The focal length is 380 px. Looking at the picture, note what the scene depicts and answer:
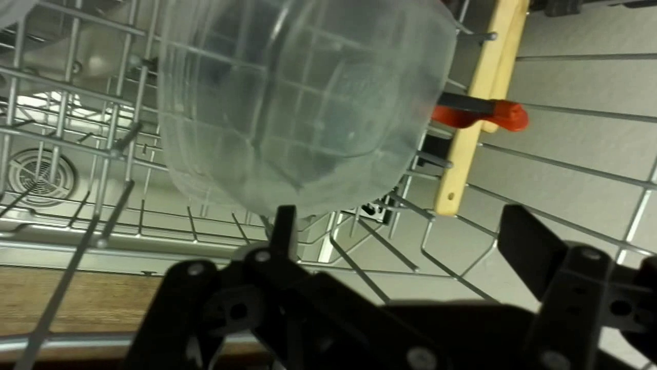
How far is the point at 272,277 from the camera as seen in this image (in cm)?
10.5

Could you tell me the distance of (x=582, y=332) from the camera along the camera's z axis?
0.077m

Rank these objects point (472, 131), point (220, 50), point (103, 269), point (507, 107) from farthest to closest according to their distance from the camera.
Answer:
point (103, 269)
point (472, 131)
point (507, 107)
point (220, 50)

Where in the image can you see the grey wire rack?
[114,152]

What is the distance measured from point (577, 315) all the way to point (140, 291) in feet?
2.906

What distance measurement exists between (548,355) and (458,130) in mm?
272

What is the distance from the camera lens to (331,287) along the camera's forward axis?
3.67 inches

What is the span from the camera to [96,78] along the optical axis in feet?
0.802

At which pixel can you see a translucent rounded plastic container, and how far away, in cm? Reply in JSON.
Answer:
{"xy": [308, 113], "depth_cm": 19.4}

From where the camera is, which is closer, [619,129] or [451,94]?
[451,94]

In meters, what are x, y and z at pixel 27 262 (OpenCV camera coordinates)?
(-0.441, 0.112, 0.548)

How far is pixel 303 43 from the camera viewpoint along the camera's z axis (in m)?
0.178

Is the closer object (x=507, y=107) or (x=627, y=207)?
(x=507, y=107)

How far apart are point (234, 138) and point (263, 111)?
0.073 ft

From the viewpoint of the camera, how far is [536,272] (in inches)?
5.27

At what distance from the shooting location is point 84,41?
0.231 m

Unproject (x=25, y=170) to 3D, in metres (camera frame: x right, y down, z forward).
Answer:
(-0.417, -0.021, 0.514)

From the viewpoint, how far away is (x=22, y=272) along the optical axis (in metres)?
0.715

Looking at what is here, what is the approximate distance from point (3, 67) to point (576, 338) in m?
0.278
